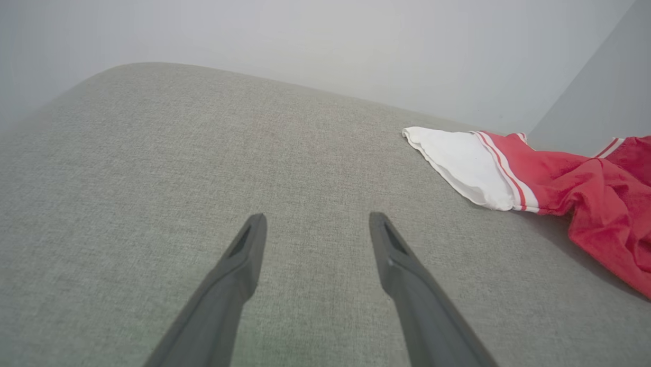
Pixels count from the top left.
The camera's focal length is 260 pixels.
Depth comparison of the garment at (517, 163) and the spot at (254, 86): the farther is the spot at (254, 86).
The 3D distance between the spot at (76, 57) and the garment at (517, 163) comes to 0.74 m.
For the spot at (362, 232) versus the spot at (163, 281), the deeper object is the spot at (362, 232).
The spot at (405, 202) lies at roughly 0.24 m from the camera.
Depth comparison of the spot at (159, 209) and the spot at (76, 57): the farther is the spot at (76, 57).
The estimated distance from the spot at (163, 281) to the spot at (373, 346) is 0.13 m.
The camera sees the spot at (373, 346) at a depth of 0.16 m.
